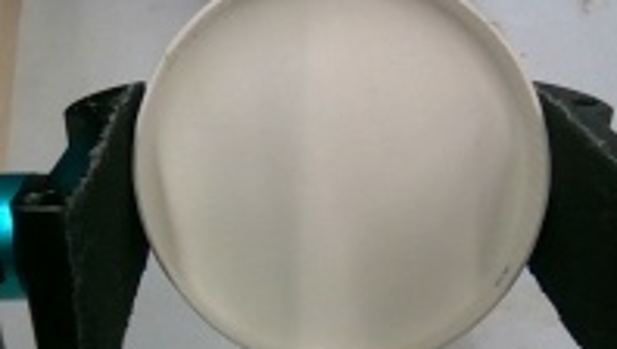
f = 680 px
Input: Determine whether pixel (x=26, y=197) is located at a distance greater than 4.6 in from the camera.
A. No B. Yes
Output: A. No
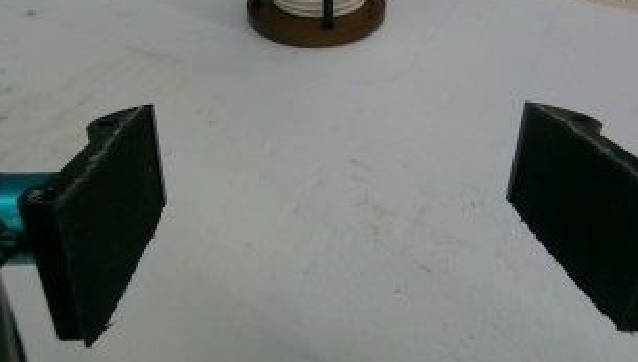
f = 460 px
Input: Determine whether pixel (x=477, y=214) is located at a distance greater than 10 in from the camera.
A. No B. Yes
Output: A. No
